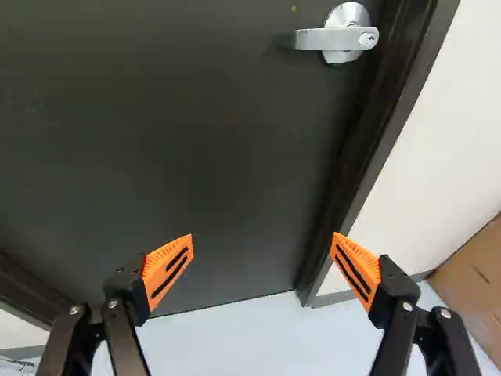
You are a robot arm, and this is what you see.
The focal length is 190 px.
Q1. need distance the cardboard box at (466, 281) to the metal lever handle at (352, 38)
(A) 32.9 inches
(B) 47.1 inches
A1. (B) 47.1 inches

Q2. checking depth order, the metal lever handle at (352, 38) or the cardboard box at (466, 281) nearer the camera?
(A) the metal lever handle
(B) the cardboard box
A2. (A) the metal lever handle

